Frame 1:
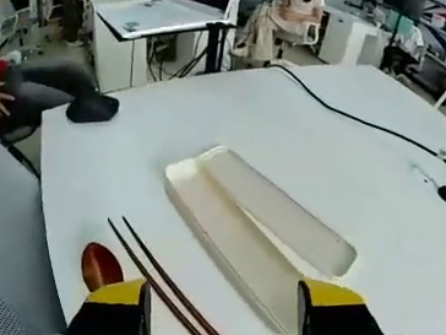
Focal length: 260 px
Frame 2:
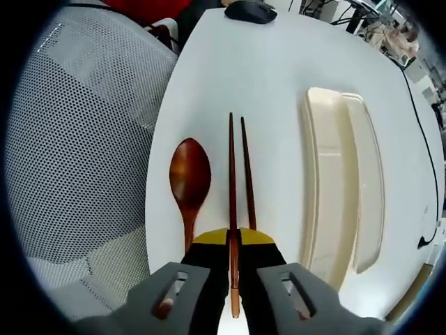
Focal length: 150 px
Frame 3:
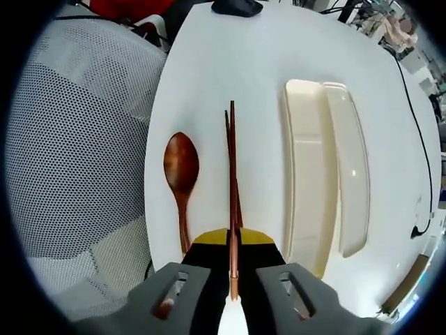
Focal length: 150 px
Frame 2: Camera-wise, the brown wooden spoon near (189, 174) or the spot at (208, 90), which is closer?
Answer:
brown wooden spoon near (189, 174)
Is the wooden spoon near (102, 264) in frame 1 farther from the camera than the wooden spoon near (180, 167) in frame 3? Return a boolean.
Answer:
true
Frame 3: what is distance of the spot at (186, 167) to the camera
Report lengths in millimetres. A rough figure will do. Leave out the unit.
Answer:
142
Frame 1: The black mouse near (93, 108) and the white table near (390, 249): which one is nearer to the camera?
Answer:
white table
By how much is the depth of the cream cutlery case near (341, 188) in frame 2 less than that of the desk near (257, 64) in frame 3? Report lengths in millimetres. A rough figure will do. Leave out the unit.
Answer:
39
